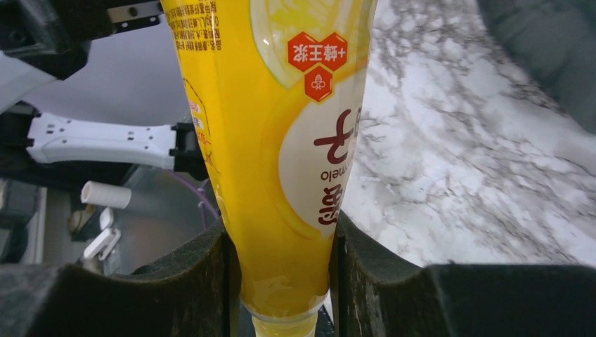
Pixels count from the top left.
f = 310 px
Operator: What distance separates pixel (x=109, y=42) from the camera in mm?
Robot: 618
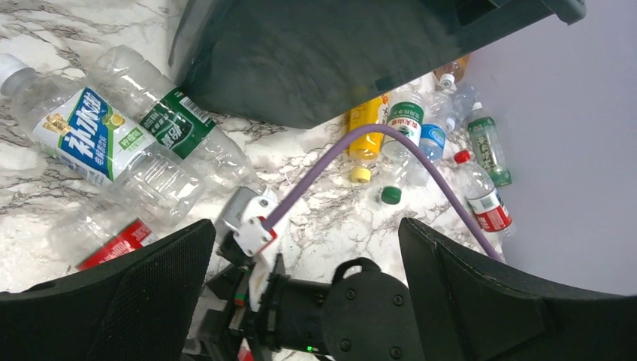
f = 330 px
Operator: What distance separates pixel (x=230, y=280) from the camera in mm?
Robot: 313
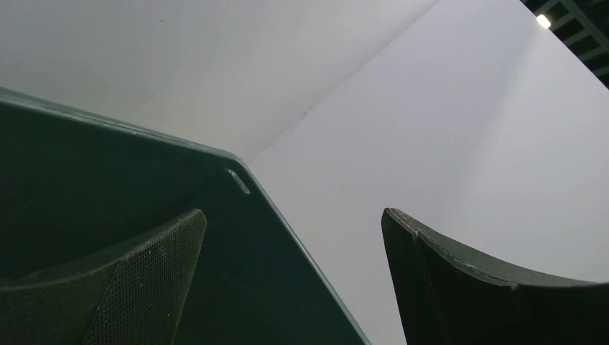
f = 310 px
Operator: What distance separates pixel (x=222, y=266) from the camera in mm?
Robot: 348
